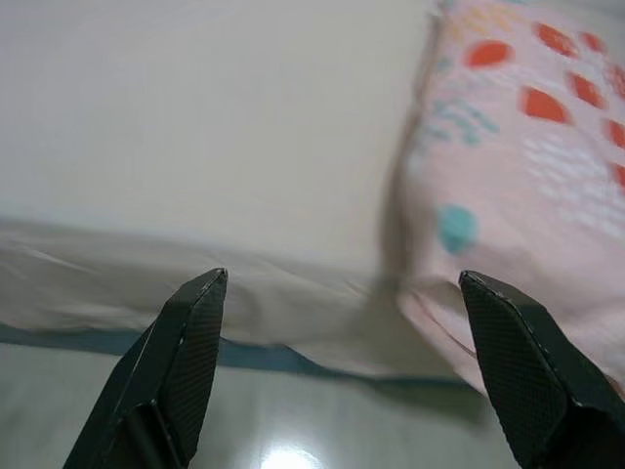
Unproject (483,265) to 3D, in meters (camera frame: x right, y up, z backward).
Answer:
(0.138, -0.026, -0.317)

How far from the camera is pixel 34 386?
2.489ft

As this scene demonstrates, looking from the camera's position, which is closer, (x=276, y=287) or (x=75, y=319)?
(x=276, y=287)

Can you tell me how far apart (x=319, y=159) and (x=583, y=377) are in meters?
0.444

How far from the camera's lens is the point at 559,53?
49.7 centimetres

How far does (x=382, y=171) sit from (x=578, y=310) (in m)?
0.253

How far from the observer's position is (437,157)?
0.389 meters

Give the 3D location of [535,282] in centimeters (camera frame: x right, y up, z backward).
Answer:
(18.4, -4.0, -32.4)

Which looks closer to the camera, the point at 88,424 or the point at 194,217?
the point at 88,424

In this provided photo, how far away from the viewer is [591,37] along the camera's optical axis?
541mm

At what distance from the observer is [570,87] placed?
459 mm

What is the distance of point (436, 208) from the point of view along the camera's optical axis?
32.8cm

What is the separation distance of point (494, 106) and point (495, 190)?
0.136 meters

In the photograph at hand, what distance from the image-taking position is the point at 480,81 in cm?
46.5

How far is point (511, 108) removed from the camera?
0.422 meters

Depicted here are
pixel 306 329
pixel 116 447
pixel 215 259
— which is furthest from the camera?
pixel 306 329

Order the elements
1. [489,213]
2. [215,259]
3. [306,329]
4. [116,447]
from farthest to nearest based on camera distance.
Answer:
1. [306,329]
2. [215,259]
3. [489,213]
4. [116,447]

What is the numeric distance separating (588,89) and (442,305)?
1.063 ft

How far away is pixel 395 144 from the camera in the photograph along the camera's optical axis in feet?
1.724

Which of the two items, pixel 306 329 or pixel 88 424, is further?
pixel 306 329

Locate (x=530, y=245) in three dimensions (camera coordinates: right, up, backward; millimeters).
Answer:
(177, -10, -319)

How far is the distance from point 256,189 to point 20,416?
66.1 cm

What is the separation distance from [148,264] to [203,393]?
1.215 feet
